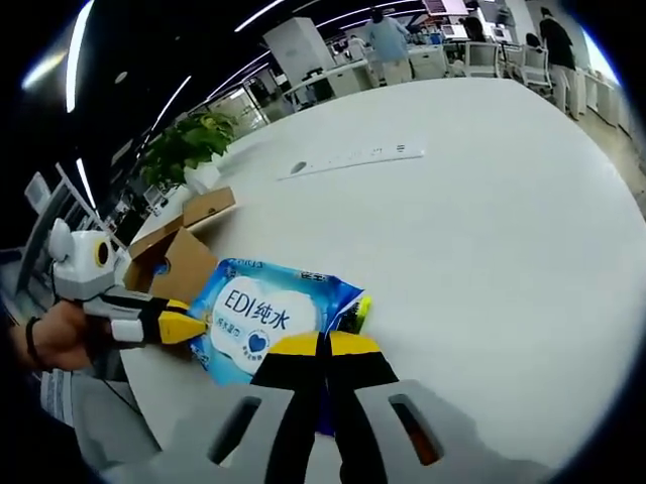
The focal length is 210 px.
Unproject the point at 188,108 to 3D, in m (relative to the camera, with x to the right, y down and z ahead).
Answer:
(-3.815, -3.666, 4.250)

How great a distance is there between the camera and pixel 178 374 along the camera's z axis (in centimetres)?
20.4

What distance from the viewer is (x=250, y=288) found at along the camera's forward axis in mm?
169

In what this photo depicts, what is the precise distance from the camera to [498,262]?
0.142 meters

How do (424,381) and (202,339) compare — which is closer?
(424,381)

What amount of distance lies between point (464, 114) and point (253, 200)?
0.493 m

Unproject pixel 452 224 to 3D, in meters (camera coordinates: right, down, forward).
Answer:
(0.132, -0.015, 0.190)

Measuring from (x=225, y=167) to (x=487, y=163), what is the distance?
0.866 metres

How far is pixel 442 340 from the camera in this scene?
0.130 m

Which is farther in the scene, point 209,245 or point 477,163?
point 209,245

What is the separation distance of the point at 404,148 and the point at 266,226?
261 millimetres

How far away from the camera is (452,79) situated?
1.739 feet

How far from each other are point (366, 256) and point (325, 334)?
115mm

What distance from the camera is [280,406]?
5.0cm

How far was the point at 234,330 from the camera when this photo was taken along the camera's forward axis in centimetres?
14.9

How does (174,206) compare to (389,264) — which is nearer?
(389,264)

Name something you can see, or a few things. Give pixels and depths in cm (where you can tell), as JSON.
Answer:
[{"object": "potted plant", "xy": [192, 146], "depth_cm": 52.9}, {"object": "box", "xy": [180, 252], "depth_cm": 27.3}, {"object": "green-edged strip", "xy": [357, 309]}]

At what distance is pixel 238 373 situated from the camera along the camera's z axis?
5.03 inches
